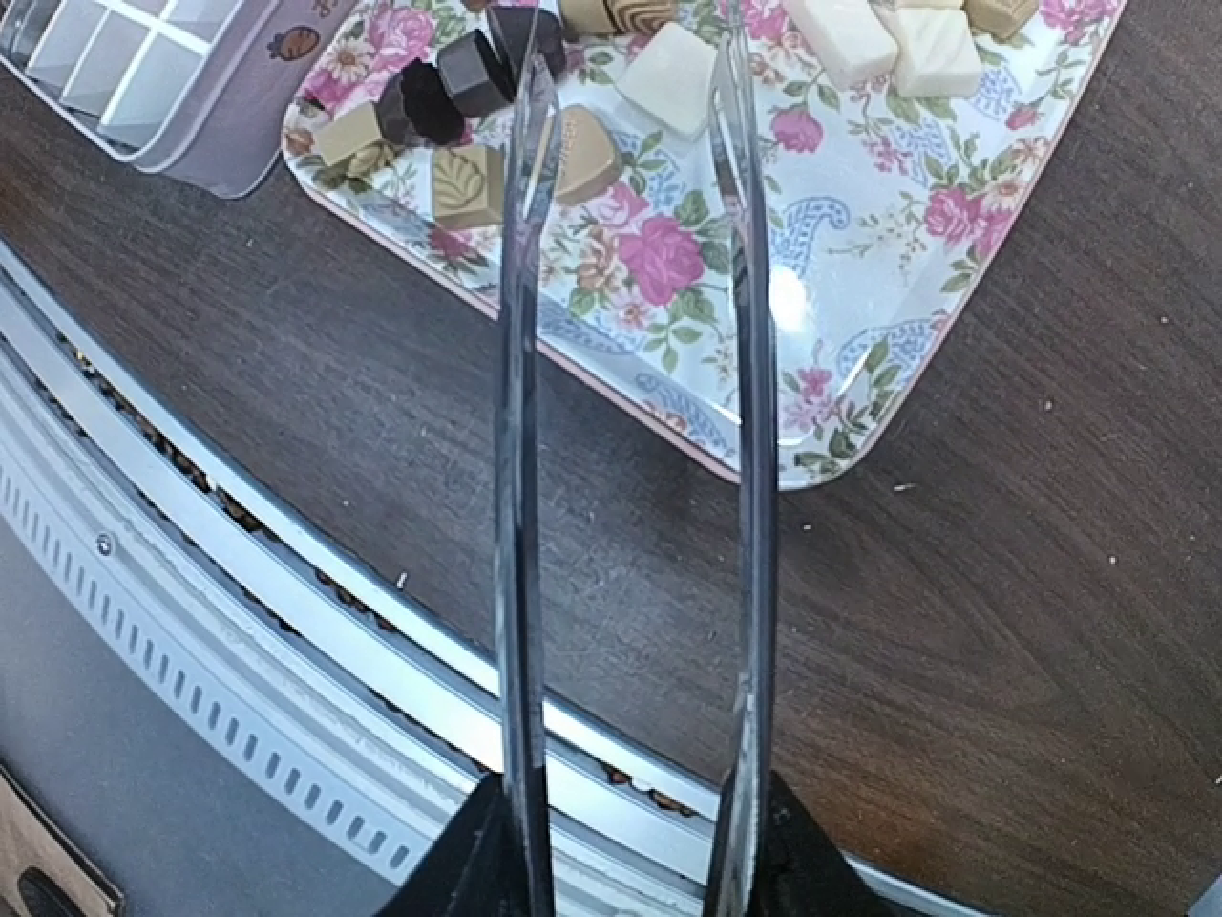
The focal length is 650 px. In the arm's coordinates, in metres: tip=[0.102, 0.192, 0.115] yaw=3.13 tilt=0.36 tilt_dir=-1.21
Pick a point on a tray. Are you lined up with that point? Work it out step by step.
Tray: at (896, 325)
Spot straight below the gripper: (677, 599)
Offset right in the picture ≈ 0.066 m
Offset up in the picture ≈ 0.083 m
Picture right, in the arm's axes = (cos(yaw), sin(yaw)) = (cos(3.13), sin(3.13)) = (-1.000, 0.012)
Picture up, in the arm's axes = (-sin(yaw), cos(yaw)) = (-0.012, -1.000)
Move = offset right × picture right + offset up × picture up = 0.066 × (-1.000, 0.012) + 0.083 × (-0.012, -1.000) = (-0.067, -0.082) m
Target = tip + move = (0.102, 0.192) + (-0.067, -0.082) = (0.035, 0.110) m
Distance to move = √((-0.067)² + (-0.082)²) = 0.106 m
Lined up (within 0.02 m)? 0.106 ≥ 0.02, so no
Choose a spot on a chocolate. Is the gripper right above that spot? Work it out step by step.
Chocolate: at (472, 75)
Spot straight below the gripper: (677, 599)
Offset right in the picture ≈ -0.052 m
Offset up in the picture ≈ 0.157 m
Picture right, in the arm's axes = (cos(yaw), sin(yaw)) = (cos(3.13), sin(3.13)) = (-1.000, 0.012)
Picture up, in the arm's axes = (-sin(yaw), cos(yaw)) = (-0.012, -1.000)
Move = offset right × picture right + offset up × picture up = -0.052 × (-1.000, 0.012) + 0.157 × (-0.012, -1.000) = (0.050, -0.158) m
Target = tip + move = (0.102, 0.192) + (0.050, -0.158) = (0.152, 0.034) m
Distance to move = √(0.050² + (-0.158)²) = 0.166 m
Lined up (within 0.02 m)? 0.166 ≥ 0.02, so no
